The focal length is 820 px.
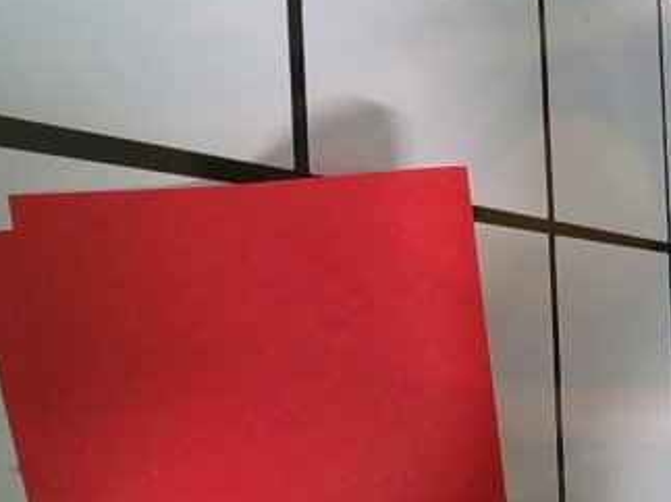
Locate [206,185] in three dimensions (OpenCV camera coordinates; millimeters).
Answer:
(-20, -10, 132)

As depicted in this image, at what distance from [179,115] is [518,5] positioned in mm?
123

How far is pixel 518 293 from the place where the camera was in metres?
0.207

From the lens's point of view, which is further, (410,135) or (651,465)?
(651,465)

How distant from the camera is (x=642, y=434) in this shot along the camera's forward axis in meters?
0.267

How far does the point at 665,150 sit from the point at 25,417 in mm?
265

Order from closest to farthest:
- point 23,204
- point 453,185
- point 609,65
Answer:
point 23,204, point 453,185, point 609,65

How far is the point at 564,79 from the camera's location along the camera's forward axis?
0.783 ft

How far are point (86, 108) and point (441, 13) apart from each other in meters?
0.099

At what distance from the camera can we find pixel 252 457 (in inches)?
4.97

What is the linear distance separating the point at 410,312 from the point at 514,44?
106 mm

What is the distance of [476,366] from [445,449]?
0.015 m

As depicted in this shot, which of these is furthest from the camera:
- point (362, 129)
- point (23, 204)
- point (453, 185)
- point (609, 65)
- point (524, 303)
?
point (609, 65)

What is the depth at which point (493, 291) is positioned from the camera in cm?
19.8

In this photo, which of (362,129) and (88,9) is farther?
(362,129)

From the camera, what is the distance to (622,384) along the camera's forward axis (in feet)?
0.838

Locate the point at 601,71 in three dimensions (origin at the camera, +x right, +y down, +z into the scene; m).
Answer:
(0.084, -0.056, 0.262)

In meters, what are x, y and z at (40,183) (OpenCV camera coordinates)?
(-0.038, -0.008, 0.111)

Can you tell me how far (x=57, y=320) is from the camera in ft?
0.360

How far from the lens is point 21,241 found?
108mm

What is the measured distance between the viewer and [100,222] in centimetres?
11.6

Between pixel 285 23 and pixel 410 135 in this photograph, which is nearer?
pixel 285 23

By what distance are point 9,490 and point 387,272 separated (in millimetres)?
66
